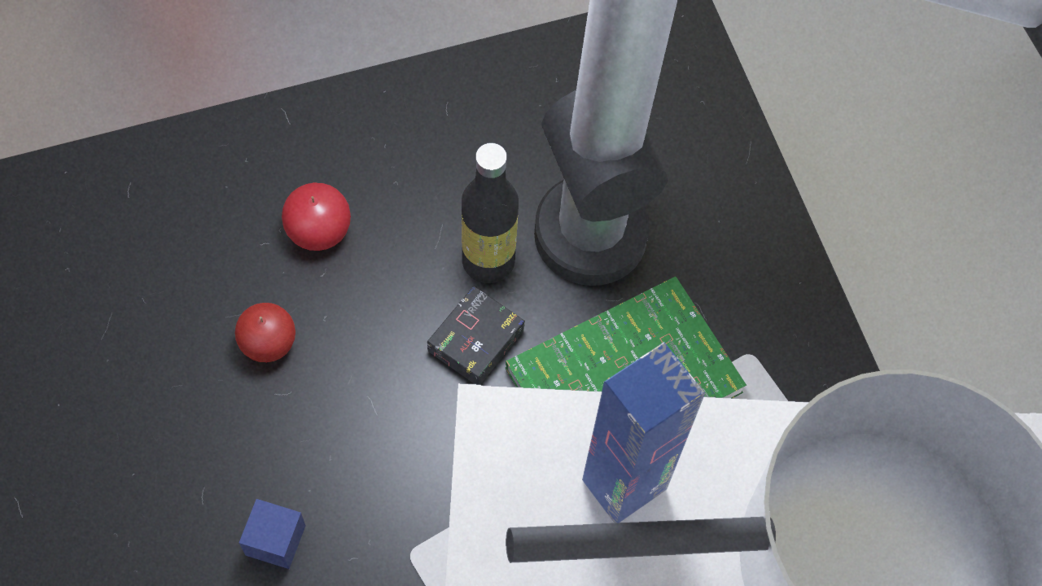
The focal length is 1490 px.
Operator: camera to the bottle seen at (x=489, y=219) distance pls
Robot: About 5.1ft.
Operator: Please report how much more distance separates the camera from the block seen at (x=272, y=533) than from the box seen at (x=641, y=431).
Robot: About 2.0ft.
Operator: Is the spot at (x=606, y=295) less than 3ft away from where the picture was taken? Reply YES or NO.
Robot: NO.
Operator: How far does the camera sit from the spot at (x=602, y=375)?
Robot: About 5.3ft.
